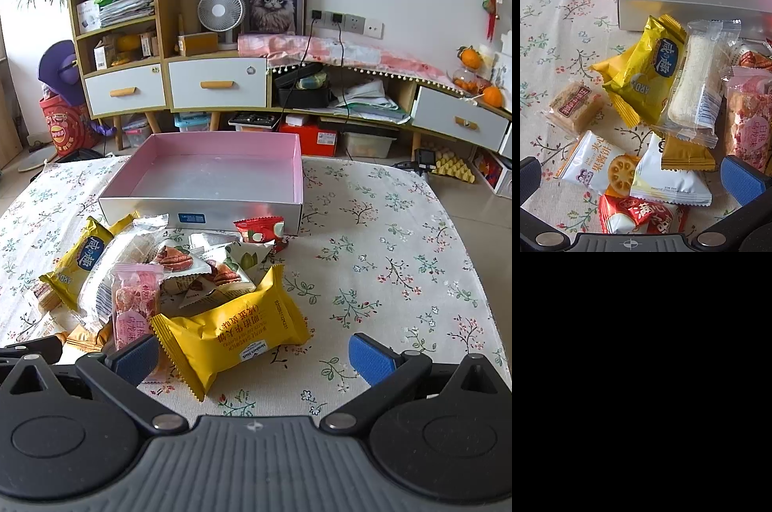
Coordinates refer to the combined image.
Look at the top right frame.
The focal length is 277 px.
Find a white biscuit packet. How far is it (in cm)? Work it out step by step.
Location: (596, 164)
Edge pixels: (590, 188), (614, 145)
Span in the image = √((614 − 590)² + (188 − 145)²) = 49 px
Physical span ≈ 4.1 cm
Depth = focal length × physical span / span in the image = 277 × 4.1 / 49 = 23.2 cm
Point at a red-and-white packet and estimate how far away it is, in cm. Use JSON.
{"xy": [642, 217], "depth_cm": 16.6}
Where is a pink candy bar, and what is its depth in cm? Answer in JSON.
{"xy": [752, 117], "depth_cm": 19.1}
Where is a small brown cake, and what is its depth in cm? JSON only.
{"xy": [574, 108], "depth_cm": 24.2}
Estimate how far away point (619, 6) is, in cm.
30.3
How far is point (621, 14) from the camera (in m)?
0.313
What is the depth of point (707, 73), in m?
0.214
